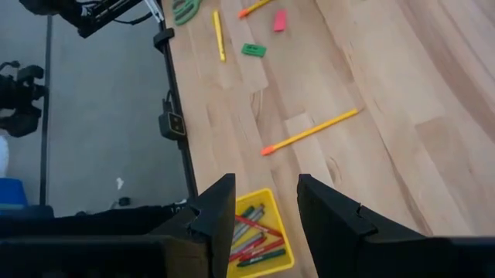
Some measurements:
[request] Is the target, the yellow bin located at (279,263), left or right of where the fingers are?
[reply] right
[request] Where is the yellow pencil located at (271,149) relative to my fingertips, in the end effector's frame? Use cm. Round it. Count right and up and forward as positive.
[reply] [3, -11, 31]
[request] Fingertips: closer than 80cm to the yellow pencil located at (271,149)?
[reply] Yes
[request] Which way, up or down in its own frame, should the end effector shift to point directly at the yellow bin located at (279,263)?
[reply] down
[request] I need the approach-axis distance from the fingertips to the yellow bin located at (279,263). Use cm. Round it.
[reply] 19
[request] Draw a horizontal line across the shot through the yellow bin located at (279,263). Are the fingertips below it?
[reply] No
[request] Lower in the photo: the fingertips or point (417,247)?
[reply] Point (417,247)
